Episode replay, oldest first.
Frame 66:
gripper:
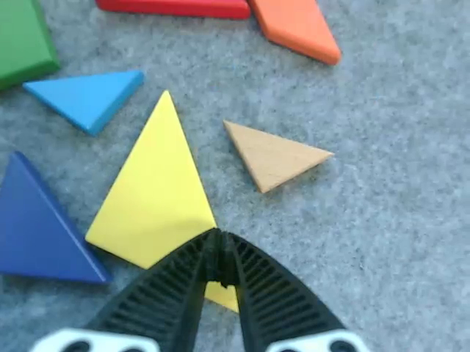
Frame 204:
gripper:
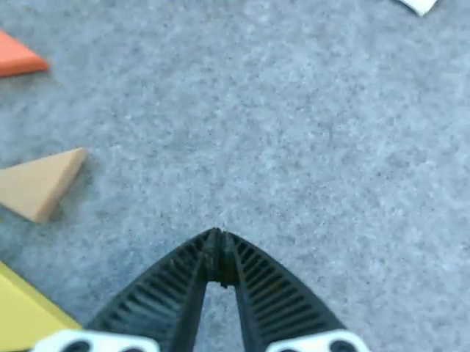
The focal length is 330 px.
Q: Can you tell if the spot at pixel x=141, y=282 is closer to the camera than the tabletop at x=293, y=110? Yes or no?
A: Yes
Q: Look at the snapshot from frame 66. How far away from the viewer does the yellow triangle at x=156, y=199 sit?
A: 0.130 metres
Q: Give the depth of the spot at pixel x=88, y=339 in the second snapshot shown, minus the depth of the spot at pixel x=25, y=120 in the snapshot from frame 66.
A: -0.069 metres
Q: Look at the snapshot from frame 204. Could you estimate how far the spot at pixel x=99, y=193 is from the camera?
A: 0.139 metres
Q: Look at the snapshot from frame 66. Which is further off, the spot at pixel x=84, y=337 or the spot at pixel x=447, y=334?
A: The spot at pixel x=447, y=334
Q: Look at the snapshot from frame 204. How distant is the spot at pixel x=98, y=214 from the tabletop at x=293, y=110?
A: 0.095 metres
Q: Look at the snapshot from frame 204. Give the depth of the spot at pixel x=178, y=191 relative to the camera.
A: 0.140 metres
